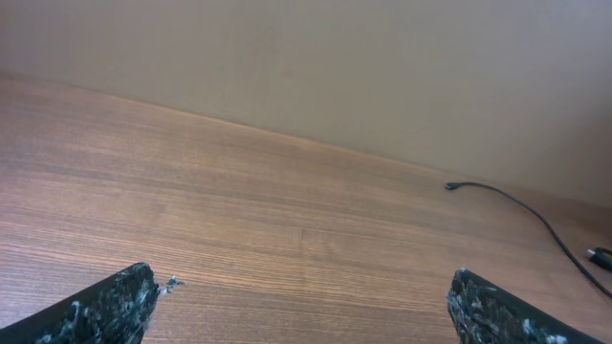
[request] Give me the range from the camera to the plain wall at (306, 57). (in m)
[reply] 0.559 meters.
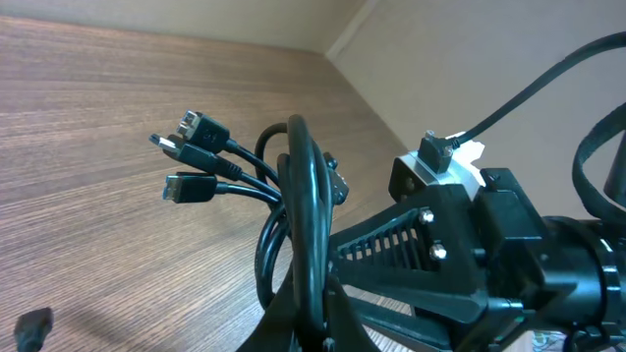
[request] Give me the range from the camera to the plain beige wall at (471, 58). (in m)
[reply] 0.682 meters.
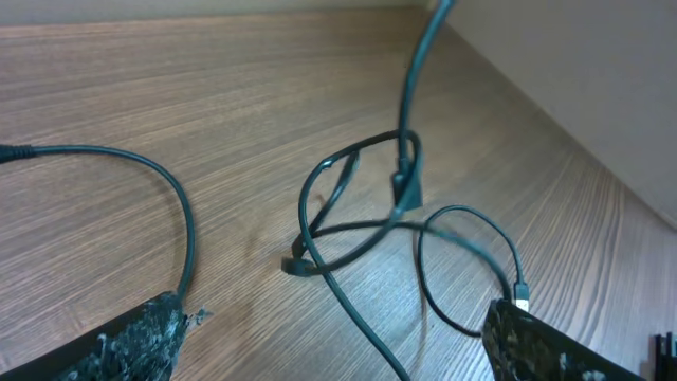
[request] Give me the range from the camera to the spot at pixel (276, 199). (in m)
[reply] 0.343 meters.
